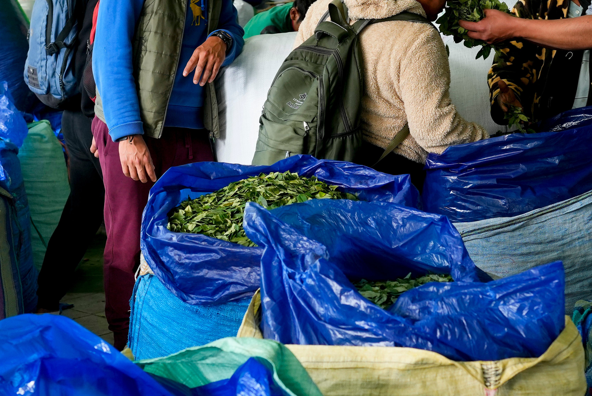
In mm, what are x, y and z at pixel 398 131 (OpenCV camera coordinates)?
(256, -167, 2484)

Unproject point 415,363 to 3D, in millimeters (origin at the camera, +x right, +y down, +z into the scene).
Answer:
(159, 221, 1321)

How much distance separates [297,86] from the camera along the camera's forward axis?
2445mm

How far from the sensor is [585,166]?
7.77ft

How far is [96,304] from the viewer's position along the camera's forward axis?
3.68 metres

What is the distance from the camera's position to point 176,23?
8.79 feet

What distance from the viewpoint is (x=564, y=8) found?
2767mm

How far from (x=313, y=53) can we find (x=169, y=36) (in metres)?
0.43

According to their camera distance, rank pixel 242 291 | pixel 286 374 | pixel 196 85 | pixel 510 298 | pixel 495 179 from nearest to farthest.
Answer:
pixel 286 374 < pixel 510 298 < pixel 242 291 < pixel 495 179 < pixel 196 85

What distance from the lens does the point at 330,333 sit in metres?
1.44

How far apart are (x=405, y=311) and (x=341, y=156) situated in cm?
103

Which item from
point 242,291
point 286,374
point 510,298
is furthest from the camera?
point 242,291

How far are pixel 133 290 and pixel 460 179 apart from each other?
2.97 feet

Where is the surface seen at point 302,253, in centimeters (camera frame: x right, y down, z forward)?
(1, 9, 159)

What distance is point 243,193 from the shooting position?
7.02 ft

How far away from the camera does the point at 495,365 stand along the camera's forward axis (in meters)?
1.33

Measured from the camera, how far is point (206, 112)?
9.44ft

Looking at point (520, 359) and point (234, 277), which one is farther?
point (234, 277)

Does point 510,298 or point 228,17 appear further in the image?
point 228,17

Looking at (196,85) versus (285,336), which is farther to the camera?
(196,85)

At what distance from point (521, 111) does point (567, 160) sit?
31 centimetres

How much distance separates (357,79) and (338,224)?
0.78 meters

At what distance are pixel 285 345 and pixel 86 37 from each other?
6.55ft
